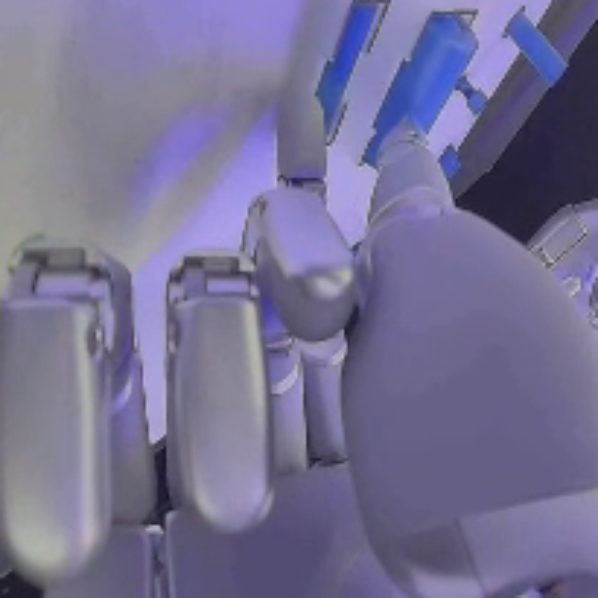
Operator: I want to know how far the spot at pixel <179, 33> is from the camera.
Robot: 8.5 centimeters
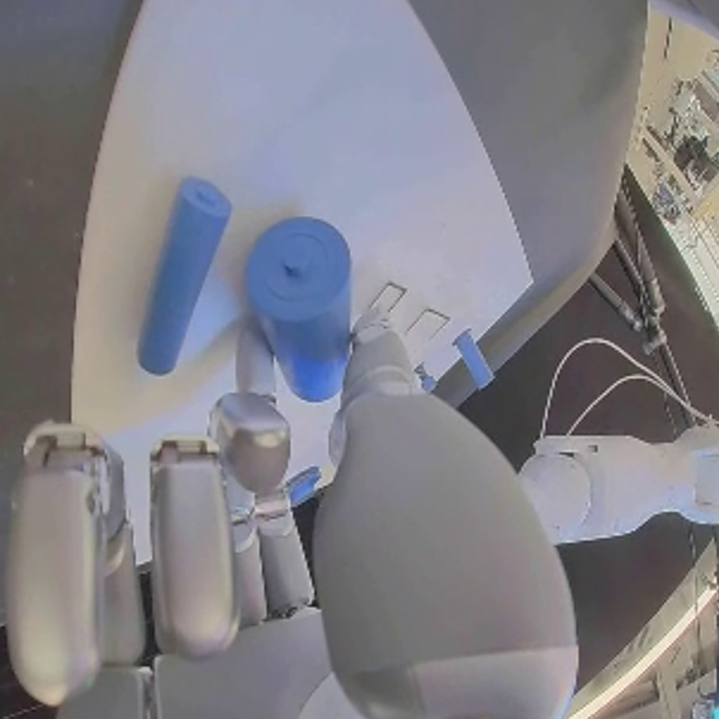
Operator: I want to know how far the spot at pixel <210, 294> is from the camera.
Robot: 10.4 centimeters
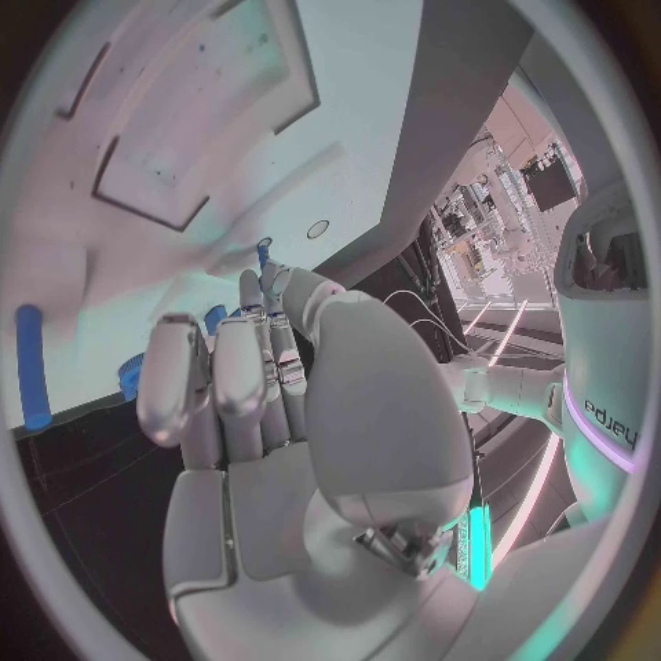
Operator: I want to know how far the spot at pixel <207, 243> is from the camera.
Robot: 8.9 centimeters
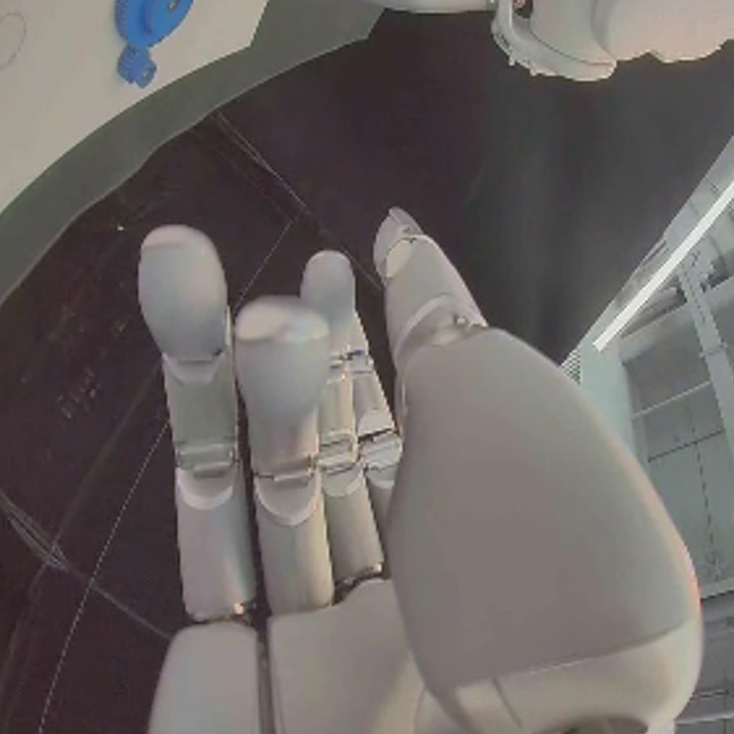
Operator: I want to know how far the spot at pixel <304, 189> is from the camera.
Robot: 96.9 centimeters
